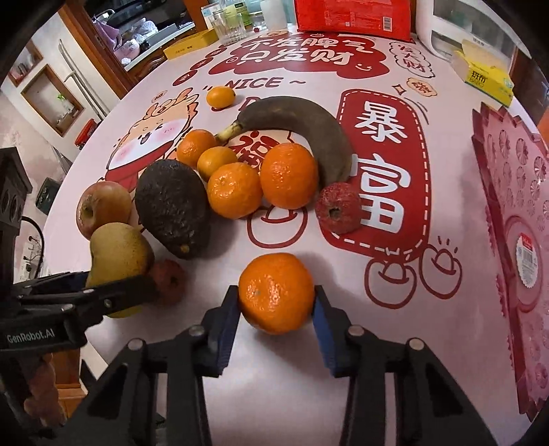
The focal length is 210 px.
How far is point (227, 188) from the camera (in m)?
0.133
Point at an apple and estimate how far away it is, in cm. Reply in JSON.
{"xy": [166, 273], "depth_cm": 13.1}
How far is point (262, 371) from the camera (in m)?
0.118
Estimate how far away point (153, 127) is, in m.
0.253
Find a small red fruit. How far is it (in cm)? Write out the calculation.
Pixel: (338, 209)
Edge pixels: (315, 210), (361, 205)
Span in the image = sqrt((361 - 315)**2 + (210 - 205)**2) = 46 px
Physical span ~ 2.9 cm
Distance = focal length * physical span / span in the image = 210 * 2.9 / 46 = 13.2 cm
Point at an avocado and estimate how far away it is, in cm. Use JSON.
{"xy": [172, 206], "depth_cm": 12.3}
